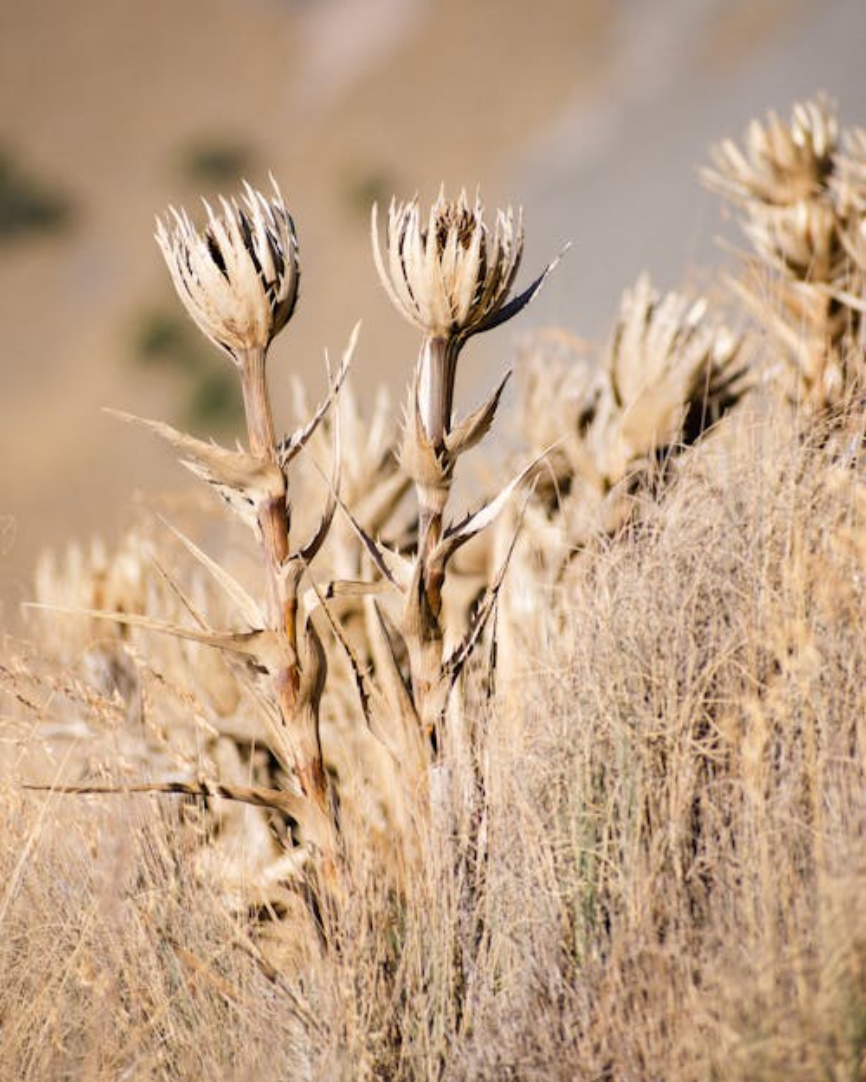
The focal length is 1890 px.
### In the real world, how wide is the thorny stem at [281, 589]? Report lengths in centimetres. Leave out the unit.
1.4

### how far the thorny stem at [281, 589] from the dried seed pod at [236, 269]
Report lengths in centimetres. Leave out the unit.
15.8

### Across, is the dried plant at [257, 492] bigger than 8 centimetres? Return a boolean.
True

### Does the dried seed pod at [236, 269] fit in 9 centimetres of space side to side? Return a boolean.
True

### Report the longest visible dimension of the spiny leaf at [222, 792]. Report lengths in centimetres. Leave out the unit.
14.8

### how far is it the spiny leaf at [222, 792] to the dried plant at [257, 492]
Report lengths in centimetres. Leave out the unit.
14.8

